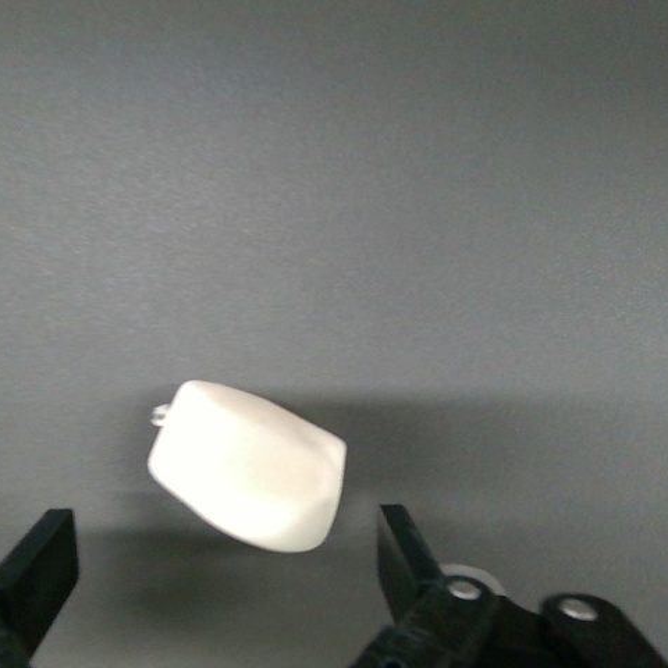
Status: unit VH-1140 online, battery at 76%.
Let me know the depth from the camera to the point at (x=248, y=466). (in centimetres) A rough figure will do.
Approx. 17 cm.
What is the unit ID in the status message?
The unit ID is VH-1140.
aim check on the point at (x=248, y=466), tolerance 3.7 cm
Yes.
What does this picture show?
A smooth, rounded white object with a small clear piece at one end is on a plain grey surface, with black gripper fingers at the bottom edge of the view.
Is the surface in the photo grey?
Yes, the surface is grey.
